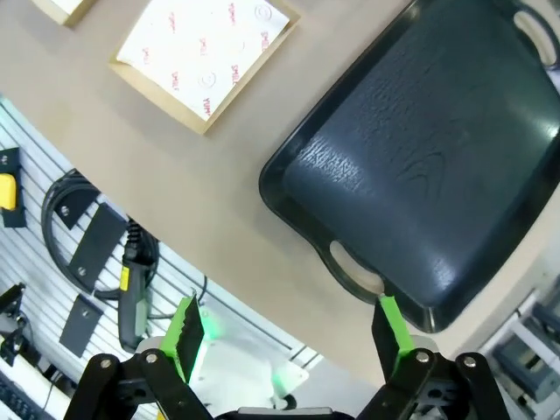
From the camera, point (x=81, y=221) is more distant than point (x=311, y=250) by 0.126 m.
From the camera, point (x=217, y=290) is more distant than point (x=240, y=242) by 0.160 m.
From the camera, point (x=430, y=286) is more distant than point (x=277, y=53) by 0.063 m.
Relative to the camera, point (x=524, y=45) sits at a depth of 0.274 m.
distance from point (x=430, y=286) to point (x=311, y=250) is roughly 0.156 m
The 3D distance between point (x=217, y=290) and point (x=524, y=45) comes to 0.575 m.
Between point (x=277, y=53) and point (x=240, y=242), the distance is 0.198 m.
